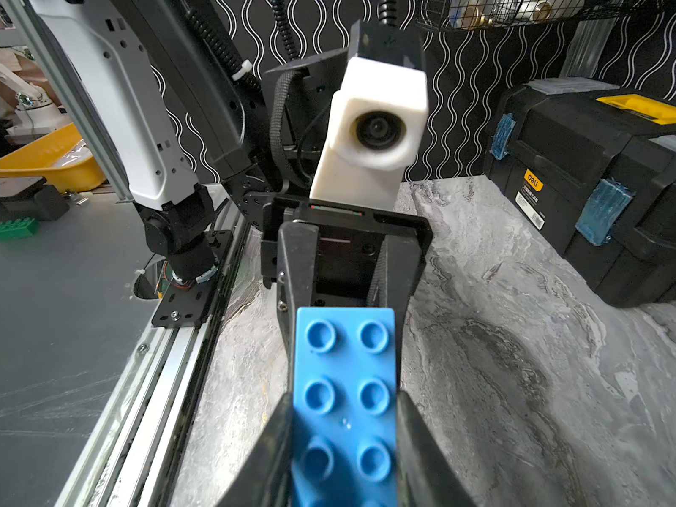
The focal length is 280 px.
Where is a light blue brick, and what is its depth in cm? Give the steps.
Pixel: (344, 400)
Edge pixels: (294, 407), (395, 407)
Span in pixels = 395 - 294 = 101 px
True span ~ 2.9 cm
Distance from the camera = focal length * true span / span in pixels = 280 * 2.9 / 101 = 8.0 cm
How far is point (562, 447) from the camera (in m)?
0.278
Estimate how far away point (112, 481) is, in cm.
27.4
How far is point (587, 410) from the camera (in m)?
0.300
